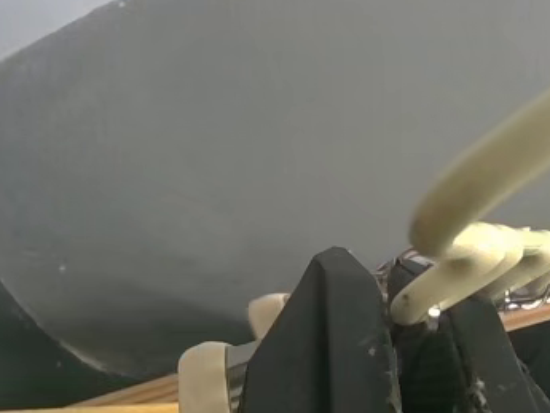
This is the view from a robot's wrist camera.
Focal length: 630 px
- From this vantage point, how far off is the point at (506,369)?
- around 6.6 cm
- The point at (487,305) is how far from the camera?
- around 7.6 cm
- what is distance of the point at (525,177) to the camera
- around 6.2 cm
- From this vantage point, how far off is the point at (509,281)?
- around 7.9 cm
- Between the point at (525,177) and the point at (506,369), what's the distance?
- around 2.1 cm
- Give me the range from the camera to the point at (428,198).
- around 6.6 cm
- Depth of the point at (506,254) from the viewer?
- around 7.2 cm
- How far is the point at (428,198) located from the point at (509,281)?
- around 2.2 cm
